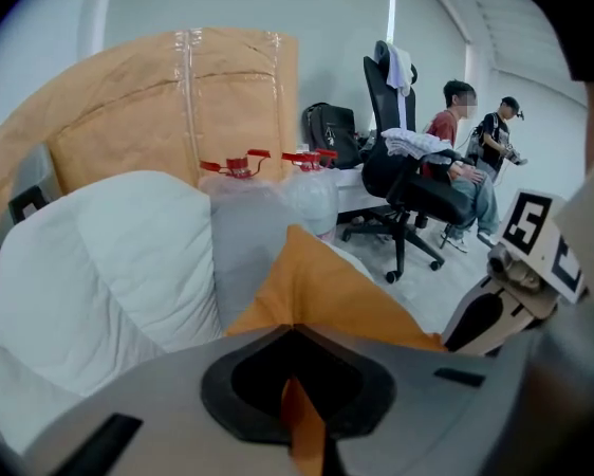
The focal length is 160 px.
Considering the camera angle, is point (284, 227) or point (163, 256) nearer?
point (163, 256)

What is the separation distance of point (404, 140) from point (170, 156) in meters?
0.799

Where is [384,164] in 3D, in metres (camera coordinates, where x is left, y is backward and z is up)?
(-0.415, -0.675, 0.351)

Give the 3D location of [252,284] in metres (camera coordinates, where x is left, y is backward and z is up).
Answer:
(0.083, -0.281, -0.085)

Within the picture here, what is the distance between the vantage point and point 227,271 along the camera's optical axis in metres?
0.276

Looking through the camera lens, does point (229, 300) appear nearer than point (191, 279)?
No

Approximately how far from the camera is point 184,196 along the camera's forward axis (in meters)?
0.248

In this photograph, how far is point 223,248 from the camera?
27.9cm

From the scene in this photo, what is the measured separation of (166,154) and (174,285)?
0.516 m

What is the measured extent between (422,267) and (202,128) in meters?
1.269

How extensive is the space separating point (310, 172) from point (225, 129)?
1.164ft

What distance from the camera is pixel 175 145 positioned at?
1.437 feet

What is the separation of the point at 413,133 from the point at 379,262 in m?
0.654

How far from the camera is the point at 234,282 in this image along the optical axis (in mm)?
277

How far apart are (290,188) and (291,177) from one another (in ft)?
0.151

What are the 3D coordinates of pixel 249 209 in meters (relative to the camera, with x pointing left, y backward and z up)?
(0.093, -0.307, 0.056)

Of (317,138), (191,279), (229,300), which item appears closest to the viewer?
(191,279)

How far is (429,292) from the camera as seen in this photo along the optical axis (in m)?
0.677

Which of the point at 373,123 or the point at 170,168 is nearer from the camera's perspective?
the point at 170,168

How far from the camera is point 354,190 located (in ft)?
3.309

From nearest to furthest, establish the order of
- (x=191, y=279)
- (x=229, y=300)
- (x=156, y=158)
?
(x=191, y=279) → (x=229, y=300) → (x=156, y=158)

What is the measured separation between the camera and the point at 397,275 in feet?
2.295

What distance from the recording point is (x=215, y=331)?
0.905 ft
